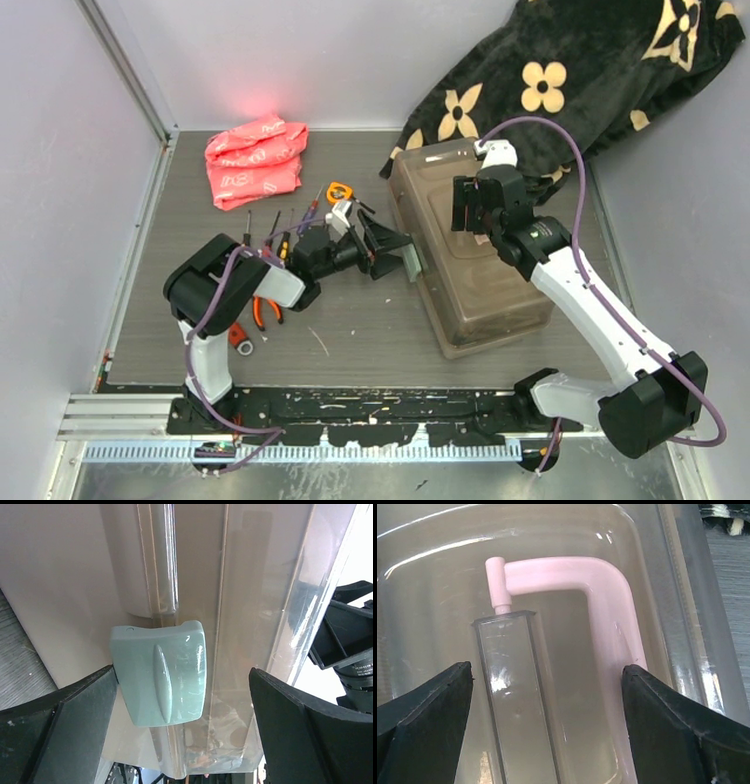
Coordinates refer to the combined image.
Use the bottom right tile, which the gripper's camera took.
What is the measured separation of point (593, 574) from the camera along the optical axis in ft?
0.485

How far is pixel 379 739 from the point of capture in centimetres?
7.3

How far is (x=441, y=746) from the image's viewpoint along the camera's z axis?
11.2cm

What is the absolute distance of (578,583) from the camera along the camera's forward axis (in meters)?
0.148

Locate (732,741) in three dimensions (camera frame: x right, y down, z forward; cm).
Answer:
(3.4, 1.9, 7.5)

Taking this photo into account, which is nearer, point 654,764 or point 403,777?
point 403,777

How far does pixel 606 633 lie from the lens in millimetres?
145

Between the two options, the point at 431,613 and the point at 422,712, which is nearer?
the point at 422,712

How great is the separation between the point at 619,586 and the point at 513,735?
72mm

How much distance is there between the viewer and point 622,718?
0.144 meters

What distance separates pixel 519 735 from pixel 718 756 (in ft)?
0.293

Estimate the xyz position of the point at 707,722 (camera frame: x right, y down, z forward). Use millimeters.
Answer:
(34, 18, 88)

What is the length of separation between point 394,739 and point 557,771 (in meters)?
0.077

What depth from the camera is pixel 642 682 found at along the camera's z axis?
122 millimetres

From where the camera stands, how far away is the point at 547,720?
144 millimetres

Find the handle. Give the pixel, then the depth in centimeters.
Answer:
(607, 633), 14.5 centimeters

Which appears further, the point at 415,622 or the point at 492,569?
the point at 415,622

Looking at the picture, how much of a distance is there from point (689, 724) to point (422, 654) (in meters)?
0.153
